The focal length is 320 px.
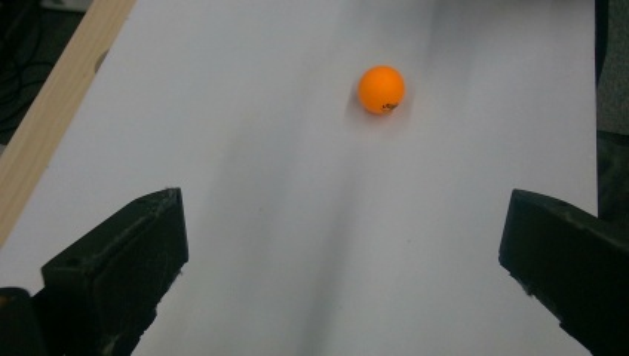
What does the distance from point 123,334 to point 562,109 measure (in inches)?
13.42

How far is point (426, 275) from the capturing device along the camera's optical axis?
0.247 m

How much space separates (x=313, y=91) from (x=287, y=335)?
0.221 metres

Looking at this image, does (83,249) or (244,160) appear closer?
(83,249)

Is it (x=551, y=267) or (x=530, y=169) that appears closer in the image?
(x=551, y=267)

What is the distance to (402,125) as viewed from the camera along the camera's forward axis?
0.293 meters

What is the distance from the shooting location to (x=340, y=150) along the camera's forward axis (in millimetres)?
294

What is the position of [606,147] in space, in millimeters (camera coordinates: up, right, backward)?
(33, 310, -340)

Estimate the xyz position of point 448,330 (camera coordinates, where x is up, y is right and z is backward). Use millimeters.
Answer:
(-110, 97, -232)

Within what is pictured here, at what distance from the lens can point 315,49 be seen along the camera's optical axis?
337 millimetres

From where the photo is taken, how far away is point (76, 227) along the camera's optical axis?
30.8 cm

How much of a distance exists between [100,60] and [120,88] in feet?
0.295

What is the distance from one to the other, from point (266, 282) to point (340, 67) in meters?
0.217

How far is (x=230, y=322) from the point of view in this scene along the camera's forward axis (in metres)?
0.257

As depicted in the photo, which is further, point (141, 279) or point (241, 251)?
point (241, 251)

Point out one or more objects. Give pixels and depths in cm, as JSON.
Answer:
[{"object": "ball", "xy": [381, 89], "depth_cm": 26.6}]

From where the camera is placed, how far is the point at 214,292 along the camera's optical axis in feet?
0.877

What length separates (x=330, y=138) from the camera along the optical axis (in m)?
0.299
